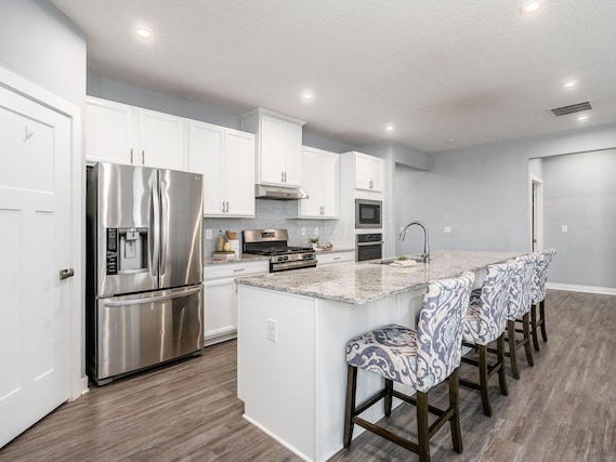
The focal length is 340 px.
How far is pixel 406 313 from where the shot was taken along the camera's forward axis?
94.3 inches

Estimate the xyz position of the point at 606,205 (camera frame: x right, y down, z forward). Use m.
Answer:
(5.15, -0.45, 5.85)

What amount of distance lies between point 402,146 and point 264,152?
9.46ft

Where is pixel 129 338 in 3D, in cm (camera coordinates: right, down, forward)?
(-143, 86, 272)

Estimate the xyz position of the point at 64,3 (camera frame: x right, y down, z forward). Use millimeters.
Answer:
(-1573, -1469, 2187)

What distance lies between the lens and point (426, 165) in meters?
6.69

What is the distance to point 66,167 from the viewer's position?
2337 mm

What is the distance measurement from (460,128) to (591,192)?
3.06 meters

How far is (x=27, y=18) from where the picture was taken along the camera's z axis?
2038 millimetres

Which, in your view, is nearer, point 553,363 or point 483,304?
point 483,304

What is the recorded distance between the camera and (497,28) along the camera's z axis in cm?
243

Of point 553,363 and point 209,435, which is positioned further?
point 553,363

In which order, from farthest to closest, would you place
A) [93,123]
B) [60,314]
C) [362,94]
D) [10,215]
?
[362,94] > [93,123] > [60,314] > [10,215]

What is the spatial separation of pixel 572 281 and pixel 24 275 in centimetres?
776

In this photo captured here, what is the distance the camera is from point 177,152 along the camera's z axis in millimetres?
3457

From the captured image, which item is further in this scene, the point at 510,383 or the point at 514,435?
the point at 510,383

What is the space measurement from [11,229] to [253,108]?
2.82 meters

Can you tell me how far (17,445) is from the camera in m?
1.89

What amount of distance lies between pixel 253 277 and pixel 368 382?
96 centimetres

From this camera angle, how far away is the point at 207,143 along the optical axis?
370cm

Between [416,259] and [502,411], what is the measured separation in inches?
55.0

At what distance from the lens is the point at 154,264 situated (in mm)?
2852

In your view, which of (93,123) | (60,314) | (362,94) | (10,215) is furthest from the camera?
(362,94)
